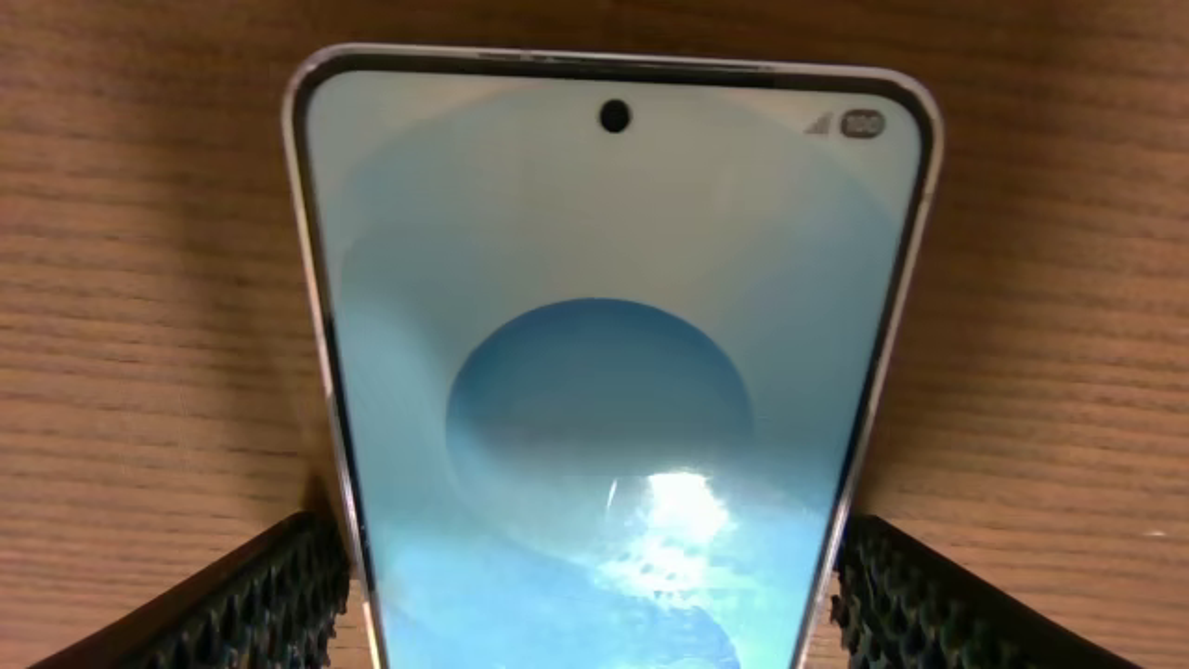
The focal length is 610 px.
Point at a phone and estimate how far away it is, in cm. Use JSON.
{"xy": [614, 229], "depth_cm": 7.1}
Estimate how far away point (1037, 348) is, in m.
0.08
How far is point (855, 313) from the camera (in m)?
0.08
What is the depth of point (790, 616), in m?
0.10
